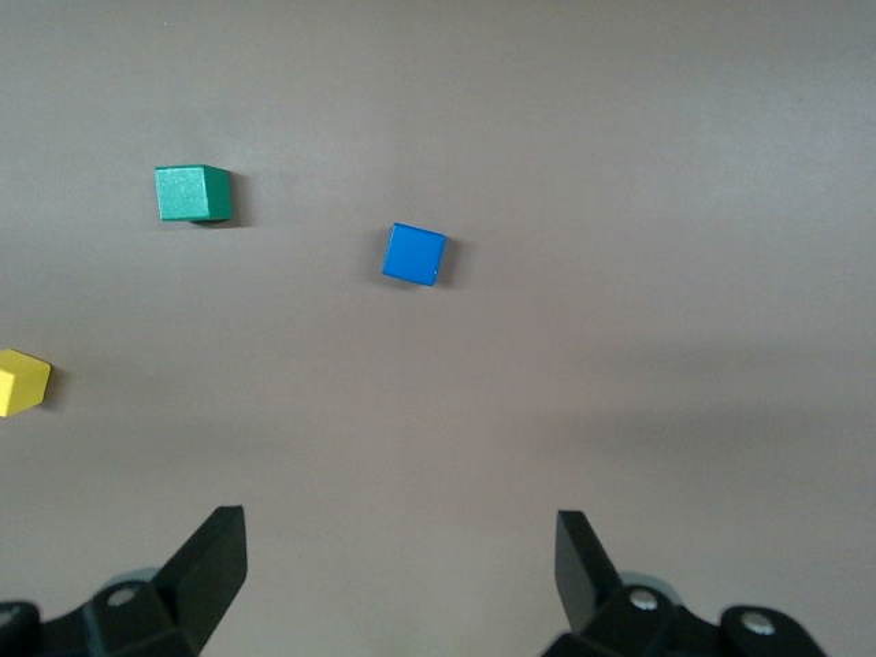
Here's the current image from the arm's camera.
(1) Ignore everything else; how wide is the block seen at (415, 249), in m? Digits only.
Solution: 0.049
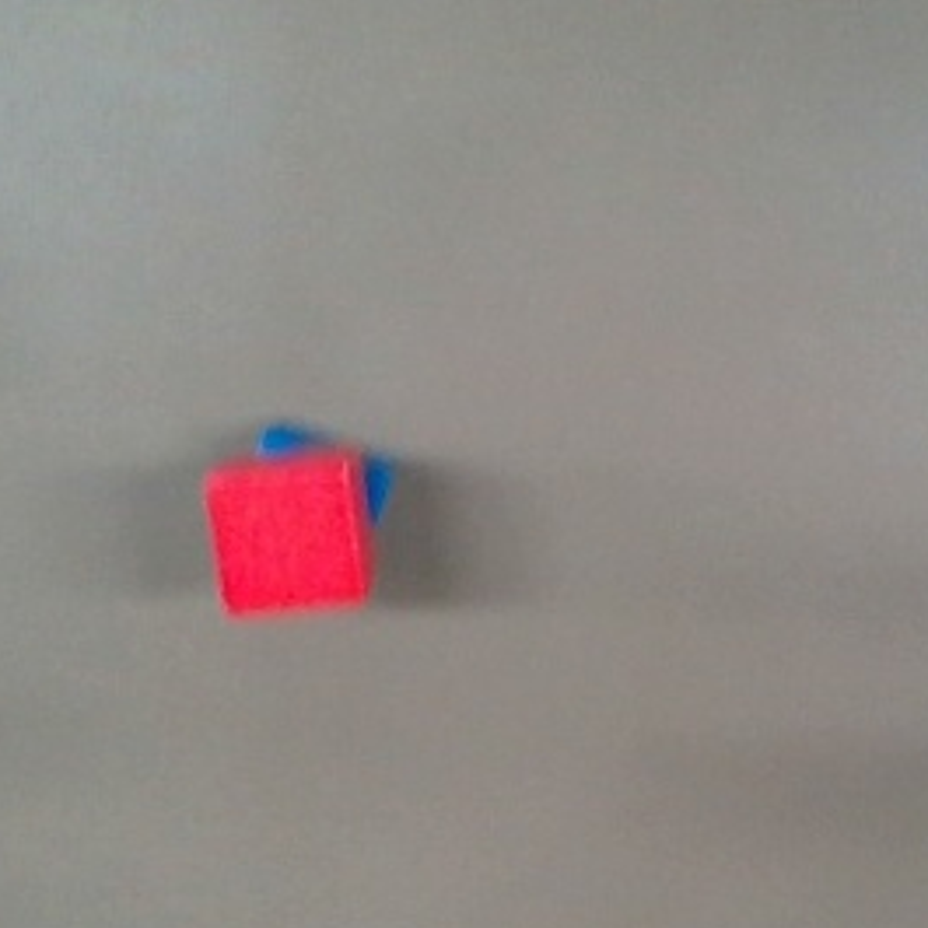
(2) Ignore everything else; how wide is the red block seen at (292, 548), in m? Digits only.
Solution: 0.054
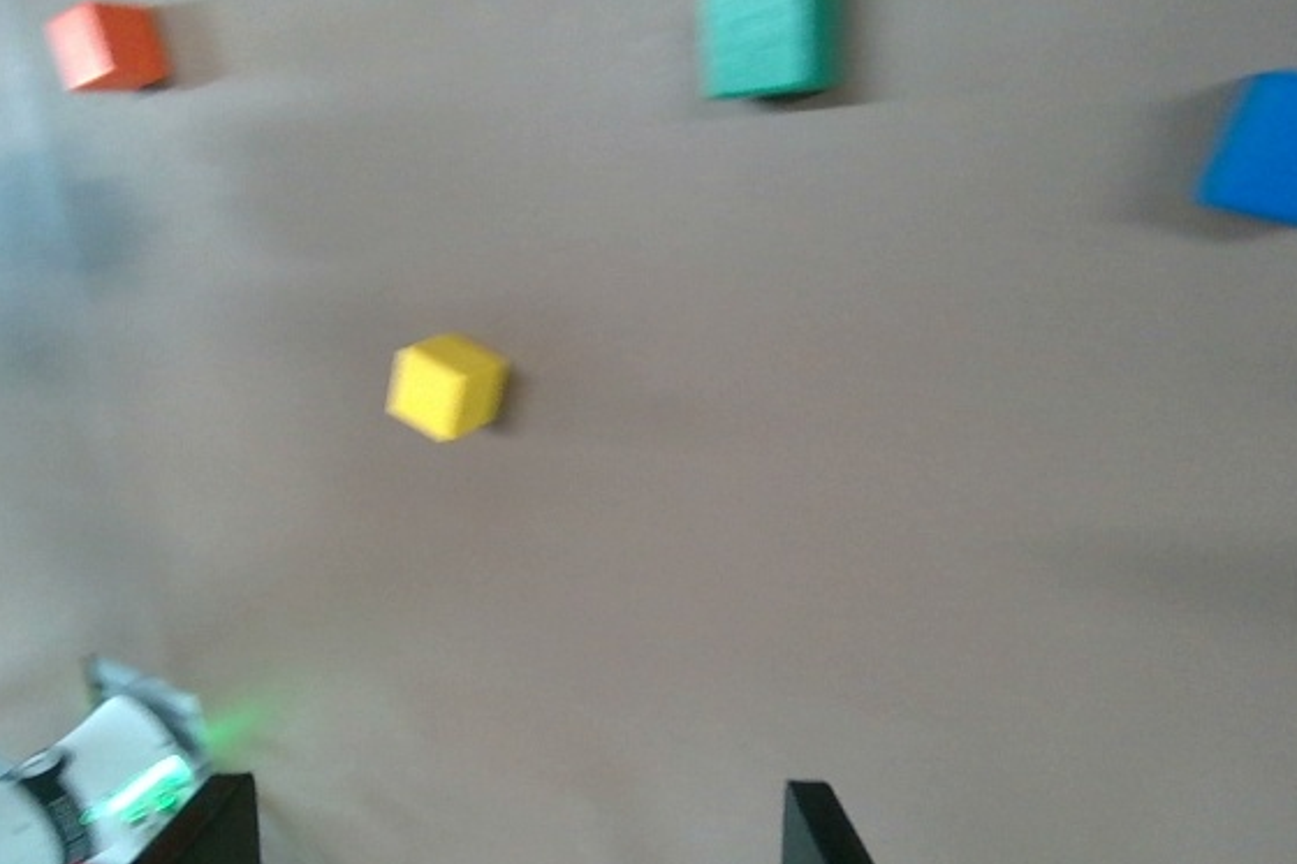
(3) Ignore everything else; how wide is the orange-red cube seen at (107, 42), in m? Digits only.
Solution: 0.078
